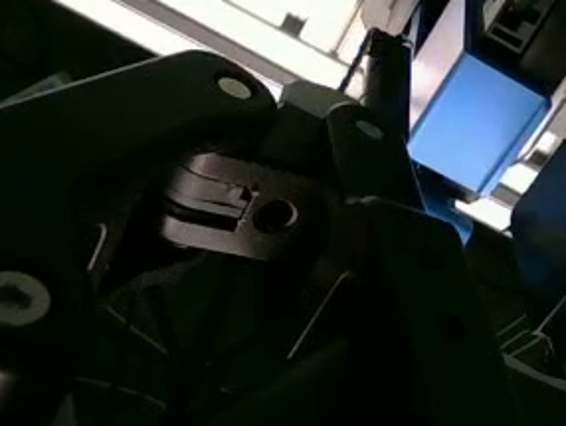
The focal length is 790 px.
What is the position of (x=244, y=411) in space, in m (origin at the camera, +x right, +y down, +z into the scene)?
(-0.003, 0.018, 0.074)

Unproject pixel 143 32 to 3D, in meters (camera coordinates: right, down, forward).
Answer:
(-0.056, -0.074, 0.333)

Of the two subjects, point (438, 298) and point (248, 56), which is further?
point (248, 56)

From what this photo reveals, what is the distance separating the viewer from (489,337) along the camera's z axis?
8.0cm

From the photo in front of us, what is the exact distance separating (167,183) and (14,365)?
0.041 meters

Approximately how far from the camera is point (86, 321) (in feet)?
0.231

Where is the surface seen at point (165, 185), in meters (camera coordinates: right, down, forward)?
(-0.014, -0.004, 0.102)

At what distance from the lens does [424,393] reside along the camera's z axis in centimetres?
7.1

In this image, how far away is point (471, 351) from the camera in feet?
0.253

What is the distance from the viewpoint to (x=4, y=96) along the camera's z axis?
132.5 centimetres

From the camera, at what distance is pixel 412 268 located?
0.085 meters

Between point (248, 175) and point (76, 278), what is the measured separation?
0.034 metres

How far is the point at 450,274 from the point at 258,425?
0.028 meters

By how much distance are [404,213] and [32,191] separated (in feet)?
0.136

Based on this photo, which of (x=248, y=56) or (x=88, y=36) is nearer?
(x=248, y=56)

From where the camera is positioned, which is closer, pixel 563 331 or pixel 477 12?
pixel 563 331

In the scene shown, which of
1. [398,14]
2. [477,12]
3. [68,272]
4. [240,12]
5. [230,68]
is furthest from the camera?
[240,12]

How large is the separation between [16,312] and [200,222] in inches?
1.52

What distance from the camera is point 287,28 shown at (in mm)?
322

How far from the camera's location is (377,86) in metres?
0.134

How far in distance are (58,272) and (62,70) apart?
4.176 ft

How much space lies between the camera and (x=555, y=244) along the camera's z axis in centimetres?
13.1

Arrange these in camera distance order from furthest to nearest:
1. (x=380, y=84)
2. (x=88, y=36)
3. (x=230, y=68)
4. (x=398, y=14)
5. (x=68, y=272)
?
(x=88, y=36), (x=398, y=14), (x=380, y=84), (x=230, y=68), (x=68, y=272)
